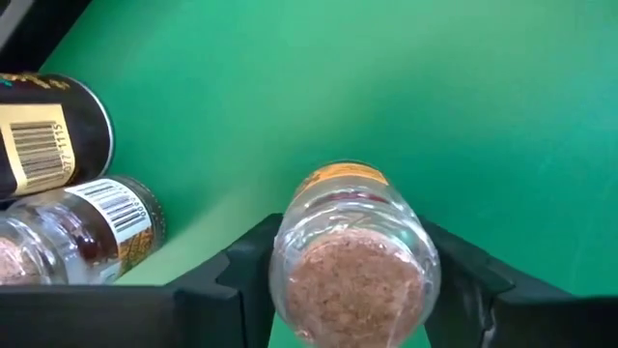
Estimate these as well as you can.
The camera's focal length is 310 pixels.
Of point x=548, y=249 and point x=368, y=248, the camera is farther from point x=548, y=249.
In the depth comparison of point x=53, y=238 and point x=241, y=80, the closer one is point x=53, y=238.
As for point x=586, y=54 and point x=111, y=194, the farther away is point x=111, y=194.
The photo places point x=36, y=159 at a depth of 10 cm.
